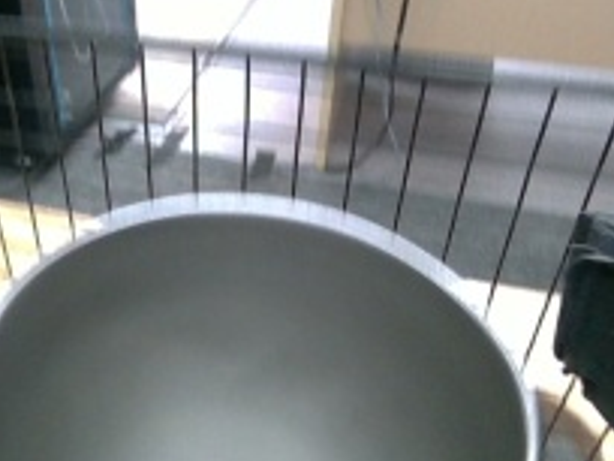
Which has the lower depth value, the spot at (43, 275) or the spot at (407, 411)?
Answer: spot at (43, 275)
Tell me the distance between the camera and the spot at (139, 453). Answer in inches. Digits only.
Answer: 5.5
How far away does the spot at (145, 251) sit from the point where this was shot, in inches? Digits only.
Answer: 5.2
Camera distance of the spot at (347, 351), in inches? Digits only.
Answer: 5.8
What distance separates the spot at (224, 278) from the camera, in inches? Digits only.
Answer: 5.7
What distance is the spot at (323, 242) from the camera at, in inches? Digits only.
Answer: 5.5
